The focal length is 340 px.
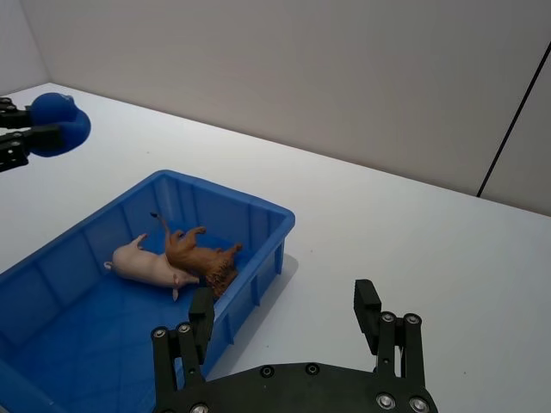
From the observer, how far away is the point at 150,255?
1.126 ft

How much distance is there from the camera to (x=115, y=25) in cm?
63.8

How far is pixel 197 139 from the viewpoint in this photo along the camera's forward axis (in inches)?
24.01

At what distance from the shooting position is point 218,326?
0.266 metres

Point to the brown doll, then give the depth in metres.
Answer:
(200,255), 0.338 metres

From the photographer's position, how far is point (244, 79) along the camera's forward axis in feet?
1.884

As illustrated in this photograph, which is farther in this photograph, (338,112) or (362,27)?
(338,112)

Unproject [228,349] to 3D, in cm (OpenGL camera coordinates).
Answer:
(-4.0, -12.6, -29.9)

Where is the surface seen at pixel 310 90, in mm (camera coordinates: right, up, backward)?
(57, 182, -531)

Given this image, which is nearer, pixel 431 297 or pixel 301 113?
pixel 431 297

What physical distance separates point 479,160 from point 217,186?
36.3 cm

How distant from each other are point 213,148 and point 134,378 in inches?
15.48

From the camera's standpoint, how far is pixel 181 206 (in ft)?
1.342

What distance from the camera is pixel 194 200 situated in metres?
0.392

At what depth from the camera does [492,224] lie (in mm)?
442

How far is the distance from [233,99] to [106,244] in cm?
36.1

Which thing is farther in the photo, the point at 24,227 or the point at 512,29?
the point at 24,227

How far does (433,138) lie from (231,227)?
317 millimetres
